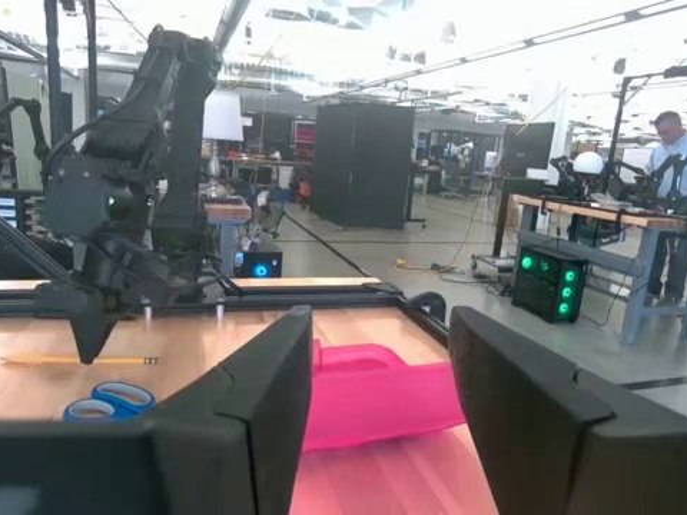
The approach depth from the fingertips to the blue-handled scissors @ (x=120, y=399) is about 10.6 inches.
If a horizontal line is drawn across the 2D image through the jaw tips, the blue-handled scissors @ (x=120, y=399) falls below it.
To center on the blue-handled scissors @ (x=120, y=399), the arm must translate left.
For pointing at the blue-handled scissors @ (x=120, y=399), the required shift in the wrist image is down.
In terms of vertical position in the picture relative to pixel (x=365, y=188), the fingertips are further down.
